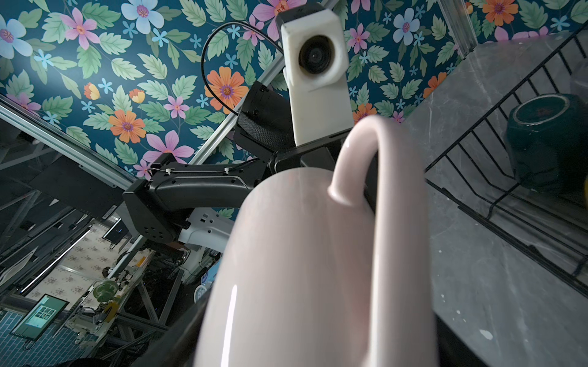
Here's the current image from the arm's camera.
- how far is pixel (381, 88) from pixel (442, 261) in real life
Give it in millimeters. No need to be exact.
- It's about 509 mm.
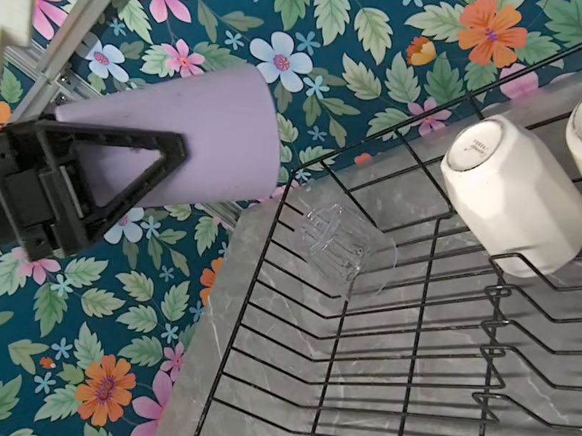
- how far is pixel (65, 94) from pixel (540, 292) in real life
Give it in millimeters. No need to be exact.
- It's about 751 mm.
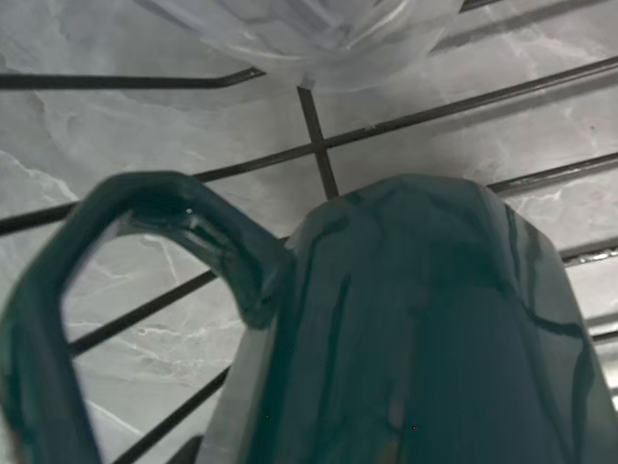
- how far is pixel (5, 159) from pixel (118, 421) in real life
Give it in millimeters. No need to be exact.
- It's about 103 mm.
